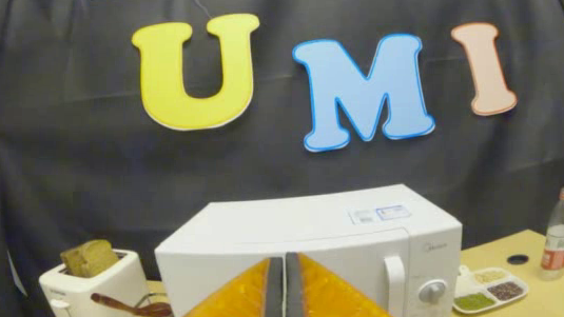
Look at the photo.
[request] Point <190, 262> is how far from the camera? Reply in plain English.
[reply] Looks like 45.1 centimeters.
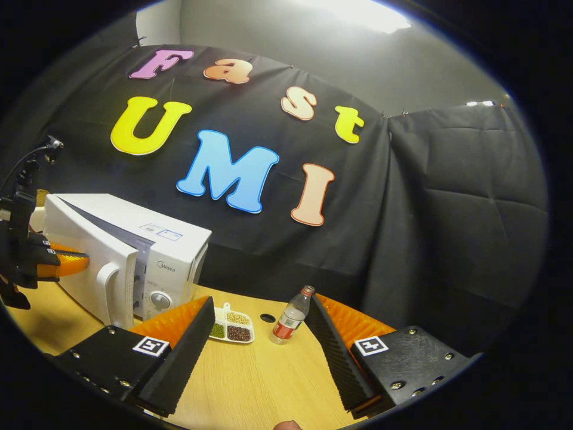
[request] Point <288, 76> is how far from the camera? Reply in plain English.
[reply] Looks like 76.9 centimeters.
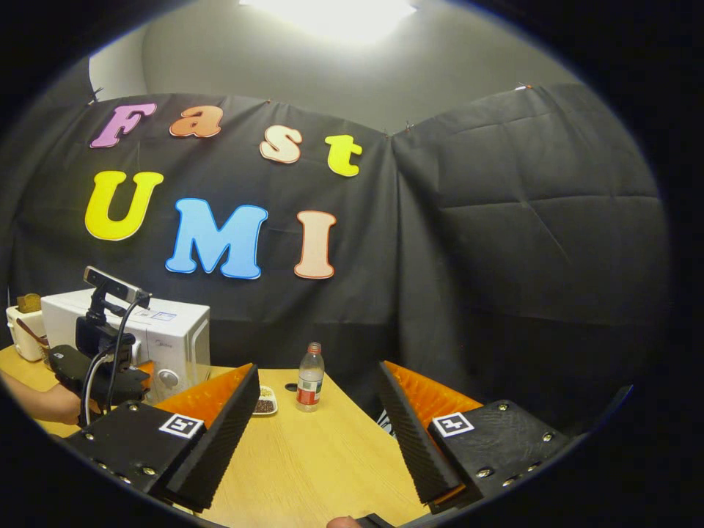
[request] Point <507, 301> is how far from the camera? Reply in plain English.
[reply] Looks like 57.0 centimeters.
